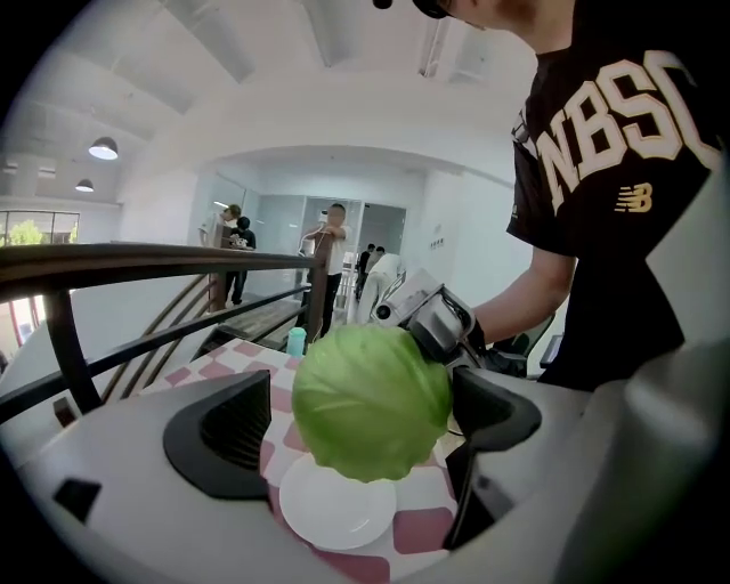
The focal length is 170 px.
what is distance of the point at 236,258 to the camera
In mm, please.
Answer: 518 mm
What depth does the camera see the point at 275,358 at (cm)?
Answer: 45.5 cm
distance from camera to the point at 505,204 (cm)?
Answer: 131.9 cm
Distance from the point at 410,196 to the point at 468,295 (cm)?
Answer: 243.7 cm
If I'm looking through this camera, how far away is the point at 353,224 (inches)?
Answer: 138.5 in
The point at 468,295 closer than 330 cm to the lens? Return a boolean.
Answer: True
